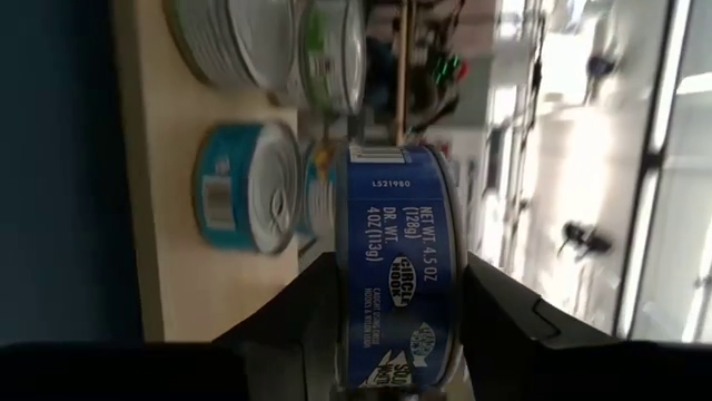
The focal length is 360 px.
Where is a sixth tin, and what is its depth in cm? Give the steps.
Position in the image: (401, 262)
Endpoints: (340, 266), (462, 266)
Size in pixels = 462 - 340 = 122 px
True size ~ 3.1 cm
Distance = focal length * true size / size in pixels = 360 * 3.1 / 122 = 9.1 cm
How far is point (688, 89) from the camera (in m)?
2.463
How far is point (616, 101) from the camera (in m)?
2.884
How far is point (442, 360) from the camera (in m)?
0.099
